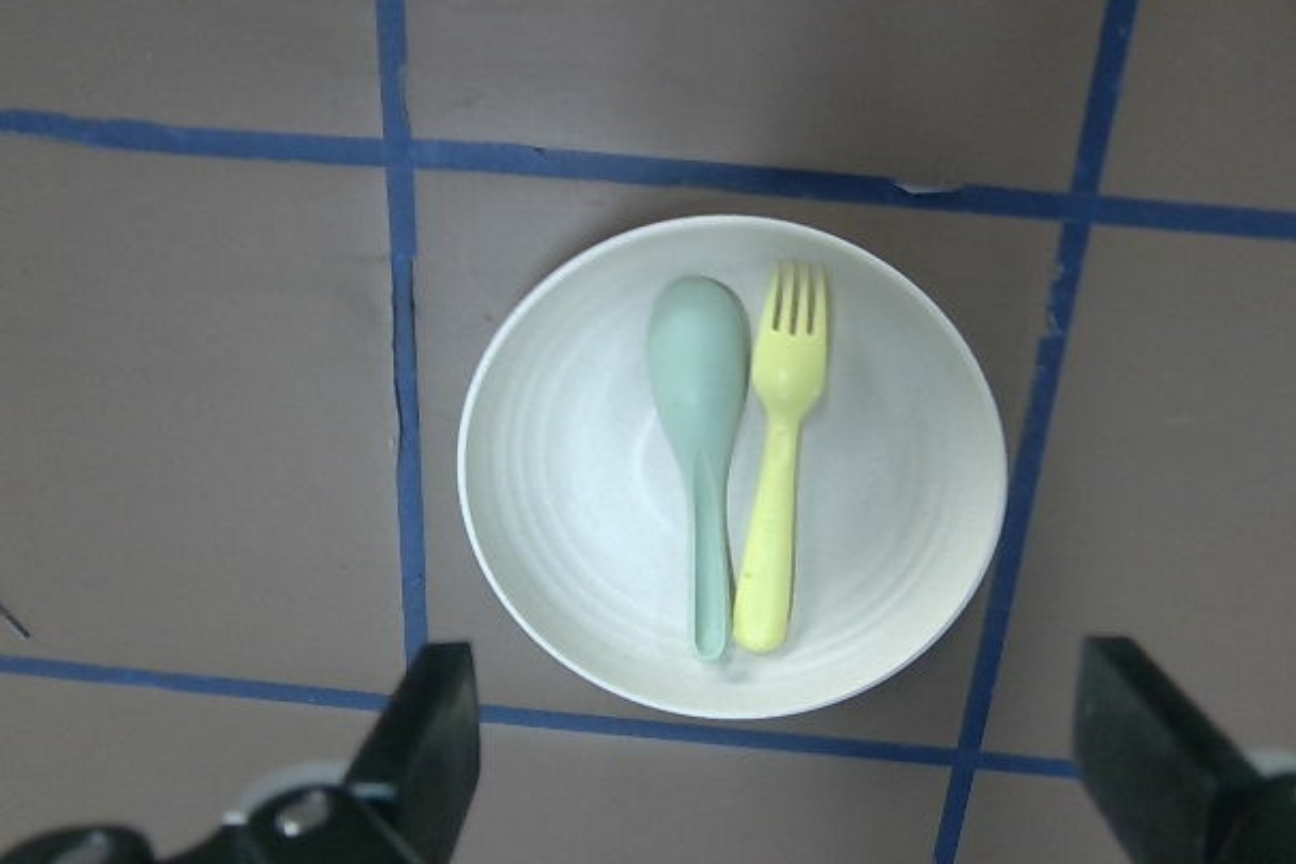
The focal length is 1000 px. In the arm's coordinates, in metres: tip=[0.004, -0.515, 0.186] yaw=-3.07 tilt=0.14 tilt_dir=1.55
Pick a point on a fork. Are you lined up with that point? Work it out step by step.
Fork: at (785, 360)
Where the gripper would land: (753, 322)
Gap right in the image: about 0.011 m
Gap up in the image: about -0.011 m
Image right, in the arm's axes = (cos(yaw), sin(yaw)) = (cos(-3.07), sin(-3.07)) = (-0.997, -0.072)
Image up, in the arm's axes = (-sin(yaw), cos(yaw)) = (0.072, -0.997)
Move = gap right * image right + gap up * image up = 0.011 * (-0.997, -0.072) + (-0.011) * (0.072, -0.997) = (-0.012, 0.010) m
New position = tip + move = (0.004, -0.515) + (-0.012, 0.010) = (-0.008, -0.505) m
Distance to move = sqrt((-0.012)^2 + 0.010^2) = 0.016 m
Lined up (within 0.02 m)? 0.016 < 0.02, so yes
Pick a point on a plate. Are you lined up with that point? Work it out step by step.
Plate: at (567, 482)
Where the gripper would land: (753, 322)
Gap right in the image: about -0.071 m
Gap up in the image: about -0.062 m
Image right, in the arm's axes = (cos(yaw), sin(yaw)) = (cos(-3.07), sin(-3.07)) = (-0.997, -0.072)
Image up, in the arm's axes = (-sin(yaw), cos(yaw)) = (0.072, -0.997)
Move = gap right * image right + gap up * image up = -0.071 * (-0.997, -0.072) + (-0.062) * (0.072, -0.997) = (0.066, 0.067) m
New position = tip + move = (0.004, -0.515) + (0.066, 0.067) = (0.070, -0.448) m
Distance to move = sqrt(0.066^2 + 0.067^2) = 0.094 m
Lined up (within 0.02 m)? 0.094 >= 0.02, so no
